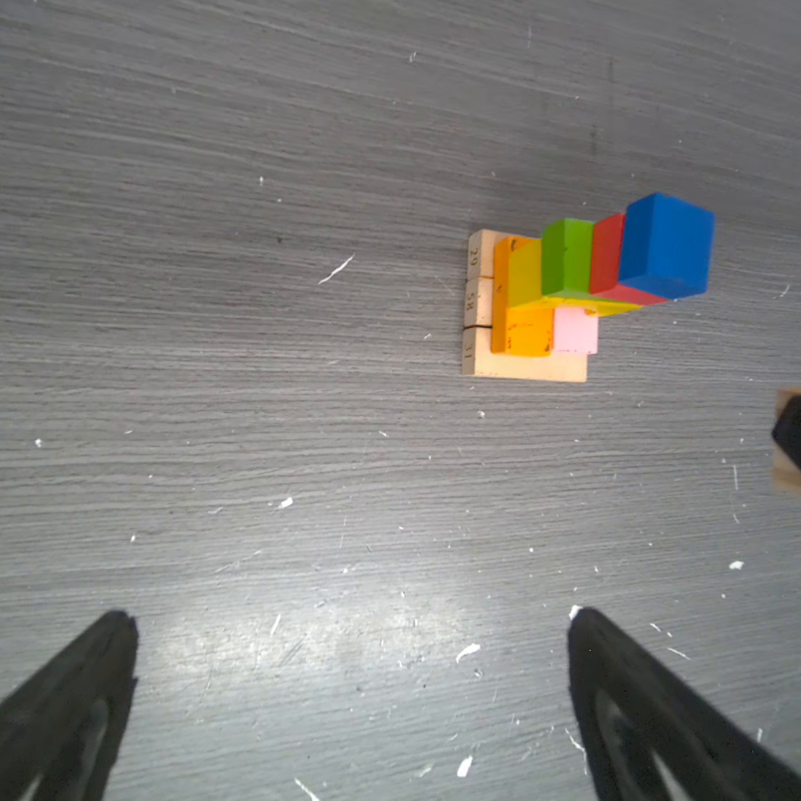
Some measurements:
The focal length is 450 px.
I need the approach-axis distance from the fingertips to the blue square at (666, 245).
4.3 inches
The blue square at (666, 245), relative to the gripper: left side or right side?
Right
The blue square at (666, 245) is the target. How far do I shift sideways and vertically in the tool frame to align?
Right: 4.8 inches, then up: 2.2 inches
